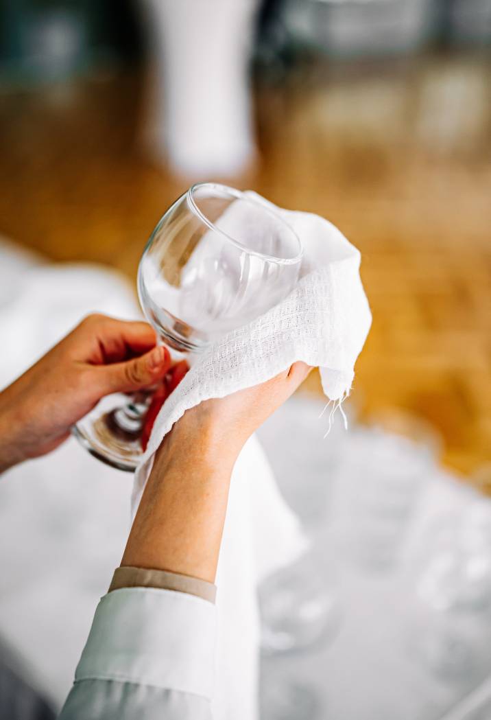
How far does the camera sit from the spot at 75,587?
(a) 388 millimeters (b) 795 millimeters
b
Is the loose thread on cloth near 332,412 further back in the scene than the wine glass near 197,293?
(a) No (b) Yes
a
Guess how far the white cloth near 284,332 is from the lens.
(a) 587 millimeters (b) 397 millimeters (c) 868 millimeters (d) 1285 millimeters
a
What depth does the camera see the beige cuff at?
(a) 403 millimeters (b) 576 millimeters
b
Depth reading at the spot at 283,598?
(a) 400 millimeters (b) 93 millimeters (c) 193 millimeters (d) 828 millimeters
d
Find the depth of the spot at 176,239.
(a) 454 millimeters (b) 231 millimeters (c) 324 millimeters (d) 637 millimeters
d
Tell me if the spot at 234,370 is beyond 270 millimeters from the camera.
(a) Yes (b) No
a
